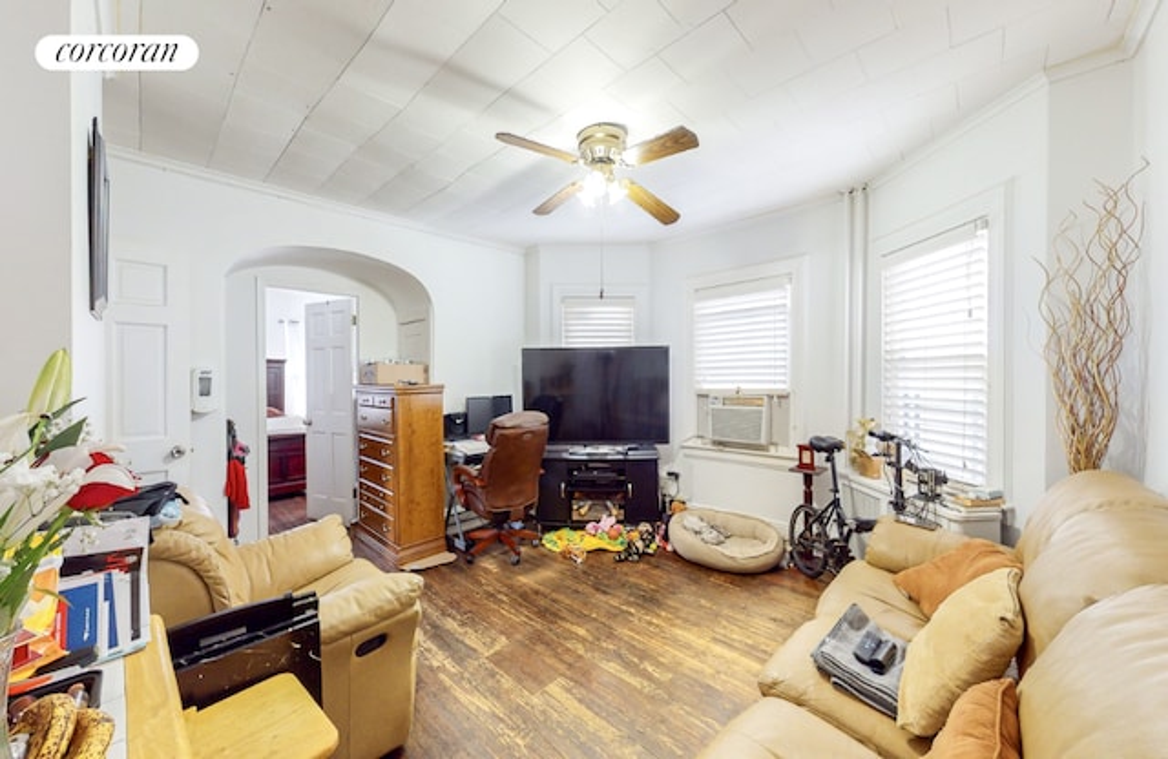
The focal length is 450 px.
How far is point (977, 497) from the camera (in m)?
2.17
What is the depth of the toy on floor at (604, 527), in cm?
364.1
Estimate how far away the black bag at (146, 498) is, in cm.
145.1
